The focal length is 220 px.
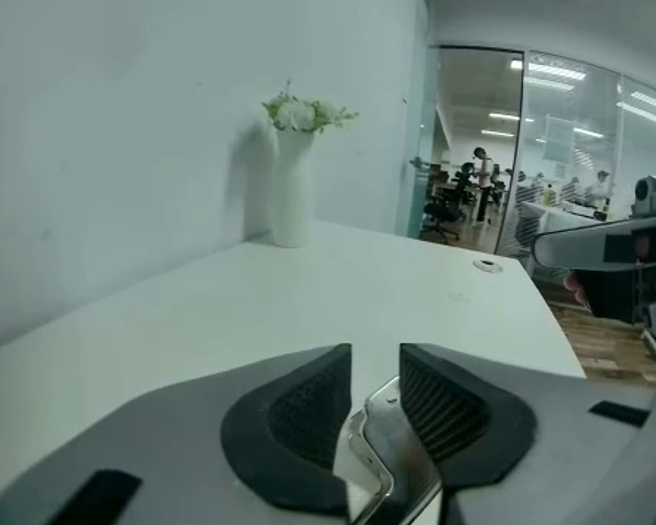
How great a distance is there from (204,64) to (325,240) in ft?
1.425

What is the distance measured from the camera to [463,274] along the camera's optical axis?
1.234 feet

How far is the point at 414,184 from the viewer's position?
5.200 feet

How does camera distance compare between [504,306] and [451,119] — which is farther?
[451,119]

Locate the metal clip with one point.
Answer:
(392, 451)

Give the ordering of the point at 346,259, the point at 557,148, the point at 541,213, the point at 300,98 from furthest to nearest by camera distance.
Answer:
1. the point at 557,148
2. the point at 541,213
3. the point at 300,98
4. the point at 346,259

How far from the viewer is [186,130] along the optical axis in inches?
12.69

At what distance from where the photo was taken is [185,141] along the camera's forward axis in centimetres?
32.8

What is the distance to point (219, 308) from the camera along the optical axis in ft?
0.940

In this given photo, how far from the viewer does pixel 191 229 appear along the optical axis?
1.283ft

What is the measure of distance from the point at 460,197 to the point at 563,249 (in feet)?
10.364

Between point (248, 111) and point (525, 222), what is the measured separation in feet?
8.109

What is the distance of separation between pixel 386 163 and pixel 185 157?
3.499ft

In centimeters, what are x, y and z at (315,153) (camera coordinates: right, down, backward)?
(-4.6, -32.6, -62.9)

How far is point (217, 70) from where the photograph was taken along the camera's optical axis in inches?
12.41

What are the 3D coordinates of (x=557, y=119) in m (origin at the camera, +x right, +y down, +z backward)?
(2.154, -1.358, -1.168)

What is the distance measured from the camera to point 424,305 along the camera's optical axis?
0.294 metres

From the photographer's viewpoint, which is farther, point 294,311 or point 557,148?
point 557,148
